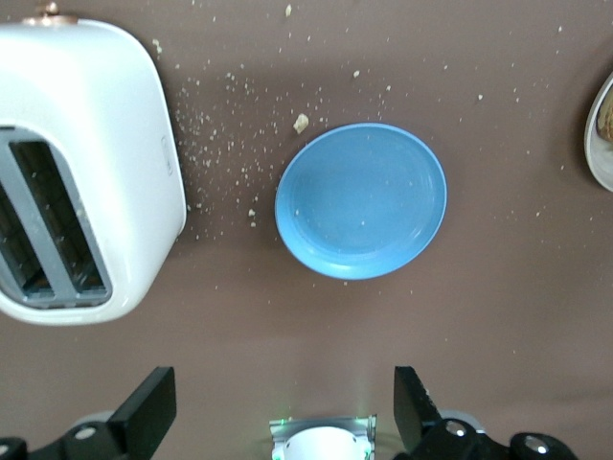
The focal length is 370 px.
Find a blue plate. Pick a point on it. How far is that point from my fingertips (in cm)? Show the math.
Where the fingertips would meet: pixel (286, 374), depth ≈ 16.4 cm
Blue plate: pixel (360, 203), depth ≈ 44.2 cm
Forward = object depth - fingertip depth = 44.2 - 16.4 = 27.8 cm
Right of the fingertips ≈ 7.1 cm
Down from the fingertips ≈ -9.8 cm
Total distance = sqrt(forward^2 + right^2 + down^2) = sqrt(27.8^2 + 7.1^2 + (-9.8)^2) = 30.3 cm
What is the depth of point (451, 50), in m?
0.366
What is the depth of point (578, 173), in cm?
44.4
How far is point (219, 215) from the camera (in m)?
0.446
